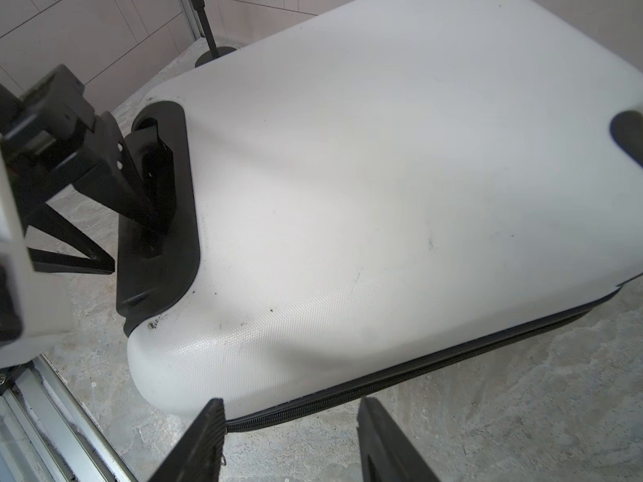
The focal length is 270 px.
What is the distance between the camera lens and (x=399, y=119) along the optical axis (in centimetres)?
17.7

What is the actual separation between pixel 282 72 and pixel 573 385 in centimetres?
41.0

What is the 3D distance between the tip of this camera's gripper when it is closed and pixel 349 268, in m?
0.06

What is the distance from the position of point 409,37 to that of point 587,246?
0.574ft

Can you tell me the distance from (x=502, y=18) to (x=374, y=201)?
0.18 m

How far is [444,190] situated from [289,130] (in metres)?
0.10

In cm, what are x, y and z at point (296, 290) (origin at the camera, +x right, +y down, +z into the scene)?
(-1.3, 2.3, 13.2)

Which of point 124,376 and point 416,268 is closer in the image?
point 416,268

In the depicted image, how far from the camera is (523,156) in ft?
0.54

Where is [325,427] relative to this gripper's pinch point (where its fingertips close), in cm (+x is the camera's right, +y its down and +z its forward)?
(1.4, 13.8, 20.1)

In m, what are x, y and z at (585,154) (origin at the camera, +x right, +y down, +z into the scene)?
(0.137, -0.042, 0.161)

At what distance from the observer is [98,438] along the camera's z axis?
29.2 centimetres

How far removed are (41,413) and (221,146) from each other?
16.57 inches

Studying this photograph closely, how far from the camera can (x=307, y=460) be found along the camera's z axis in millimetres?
279

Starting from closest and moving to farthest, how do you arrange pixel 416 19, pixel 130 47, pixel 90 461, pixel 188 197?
1. pixel 188 197
2. pixel 416 19
3. pixel 90 461
4. pixel 130 47

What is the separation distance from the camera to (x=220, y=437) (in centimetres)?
7.8

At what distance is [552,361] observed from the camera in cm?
32.3

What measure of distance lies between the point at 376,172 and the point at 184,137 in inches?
5.54

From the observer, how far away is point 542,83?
18.6cm

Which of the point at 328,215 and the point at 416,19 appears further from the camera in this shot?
the point at 416,19

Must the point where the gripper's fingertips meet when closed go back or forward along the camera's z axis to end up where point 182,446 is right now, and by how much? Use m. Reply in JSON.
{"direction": "back", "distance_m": 0.028}

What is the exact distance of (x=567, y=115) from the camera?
173mm

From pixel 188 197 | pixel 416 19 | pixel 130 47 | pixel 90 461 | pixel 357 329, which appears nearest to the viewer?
pixel 357 329

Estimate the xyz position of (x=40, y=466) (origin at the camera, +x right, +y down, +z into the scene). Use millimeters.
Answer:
(-338, 253, 277)

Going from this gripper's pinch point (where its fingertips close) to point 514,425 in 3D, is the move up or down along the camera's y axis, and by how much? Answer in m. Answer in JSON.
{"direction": "down", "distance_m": 0.122}

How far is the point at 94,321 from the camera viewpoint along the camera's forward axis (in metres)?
0.36

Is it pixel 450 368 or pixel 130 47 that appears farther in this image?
pixel 130 47
